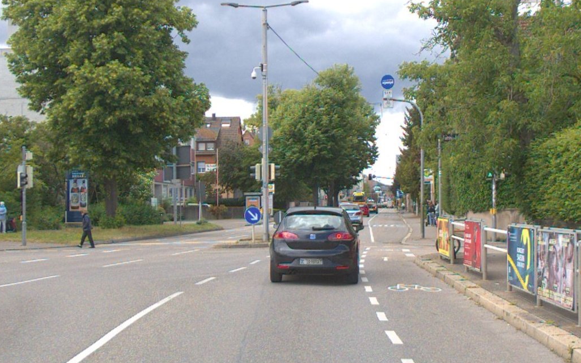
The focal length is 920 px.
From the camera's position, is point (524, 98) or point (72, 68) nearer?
point (524, 98)

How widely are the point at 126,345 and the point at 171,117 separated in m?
36.2

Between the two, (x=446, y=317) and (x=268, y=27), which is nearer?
(x=446, y=317)

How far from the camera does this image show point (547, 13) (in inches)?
835

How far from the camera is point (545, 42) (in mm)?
22644

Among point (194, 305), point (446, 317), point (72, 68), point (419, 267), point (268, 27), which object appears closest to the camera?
point (446, 317)

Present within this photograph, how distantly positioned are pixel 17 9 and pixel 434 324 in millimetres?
40849

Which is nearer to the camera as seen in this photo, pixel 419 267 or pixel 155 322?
pixel 155 322

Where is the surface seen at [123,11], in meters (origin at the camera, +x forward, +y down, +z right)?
(45.67, -8.01, -8.24)

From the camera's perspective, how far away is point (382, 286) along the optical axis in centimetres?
1700

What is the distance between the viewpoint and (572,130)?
19648 millimetres

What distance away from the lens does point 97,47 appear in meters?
44.9

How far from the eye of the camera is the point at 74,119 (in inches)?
1932

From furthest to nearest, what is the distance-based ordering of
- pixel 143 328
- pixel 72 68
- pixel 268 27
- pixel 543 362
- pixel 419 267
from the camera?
pixel 72 68, pixel 268 27, pixel 419 267, pixel 143 328, pixel 543 362

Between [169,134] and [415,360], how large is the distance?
1788 inches

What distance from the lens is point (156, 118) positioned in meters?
45.4

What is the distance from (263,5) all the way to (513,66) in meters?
14.6

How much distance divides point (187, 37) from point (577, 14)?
103 feet

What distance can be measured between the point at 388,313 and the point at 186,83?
3828 cm

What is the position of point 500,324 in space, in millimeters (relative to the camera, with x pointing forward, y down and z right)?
(11899, 1788, 2748)

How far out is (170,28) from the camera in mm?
49345

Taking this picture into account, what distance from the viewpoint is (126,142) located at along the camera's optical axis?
46.5m

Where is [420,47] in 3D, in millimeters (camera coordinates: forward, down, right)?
(26646, -3697, 3799)
